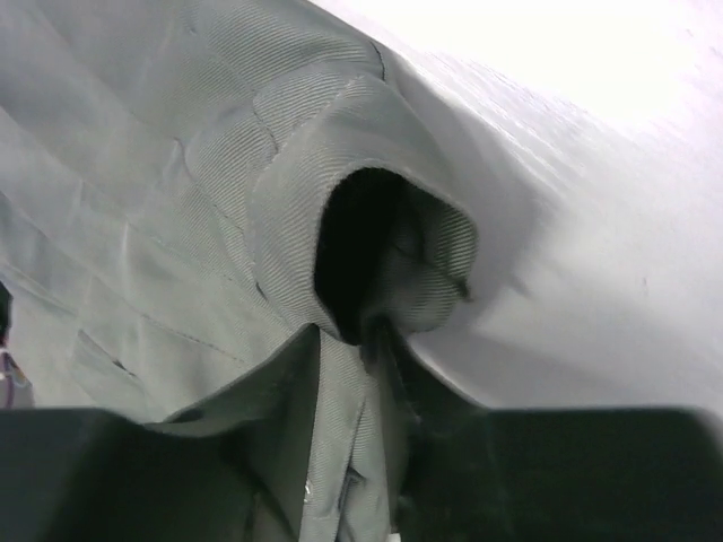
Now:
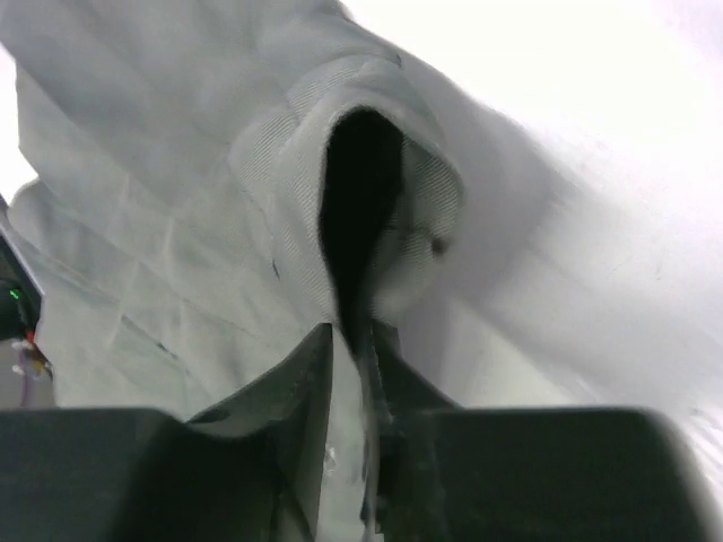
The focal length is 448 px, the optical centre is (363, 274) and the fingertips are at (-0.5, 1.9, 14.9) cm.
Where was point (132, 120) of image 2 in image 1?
[80, 116]
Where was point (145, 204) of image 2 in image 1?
[99, 209]
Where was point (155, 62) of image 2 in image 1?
[90, 44]
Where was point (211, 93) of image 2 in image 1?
[151, 77]
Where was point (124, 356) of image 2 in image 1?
[84, 371]
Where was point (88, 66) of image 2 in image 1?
[25, 53]
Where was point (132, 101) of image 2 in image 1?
[76, 93]
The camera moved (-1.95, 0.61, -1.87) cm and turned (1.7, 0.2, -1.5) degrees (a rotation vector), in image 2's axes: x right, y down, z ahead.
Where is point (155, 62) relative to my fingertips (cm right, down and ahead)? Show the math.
Same point in image 1: (90, 44)
Lens distortion: small
Without the rotation = (90, 44) rotated by (-1.7, -0.2, 1.5) degrees = (98, 53)
Shift in x = 98 - 155 = -57 px
Pixels from centre = 98 - 363 = -265 px
Depth = (focal length · move right - pixels from centre · move ahead) / shift = (448 · (-1.95) - (-265) · (-1.87)) / (-57) = (-873.6 - 495.55) / (-57) = -1369.15 / (-57) = 24.0 cm
Right of the camera ≈ -11.3 cm
Down from the camera ≈ -11.5 cm
Offset = (right, down, depth) - fingertips = (-11.3, -11.5, 24.0) - (-0.5, 1.9, 14.9) = (-10.8, -13.4, 9.1) cm
Between the fingers? no
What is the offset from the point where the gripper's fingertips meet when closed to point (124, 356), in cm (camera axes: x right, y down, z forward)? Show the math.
Same point in image 1: (84, 371)
Lens distortion: small
Without the rotation = (84, 371) rotated by (-1.7, -0.2, 1.5) degrees = (77, 378)
Shift in x = 77 - 124 = -47 px
Pixels from centre = 77 - 363 = -286 px
Depth = (focal length · move right - pixels from centre · move ahead) / shift = (448 · (-1.95) - (-286) · (-1.87)) / (-47) = (-873.6 - 534.82) / (-47) = -1408.42 / (-47) = 30.0 cm
Right of the camera ≈ -16.2 cm
Down from the camera ≈ 5.5 cm
Offset = (right, down, depth) - fingertips = (-16.2, 5.5, 30.0) - (-0.5, 1.9, 14.9) = (-15.7, 3.6, 15.1) cm
Between the fingers? no
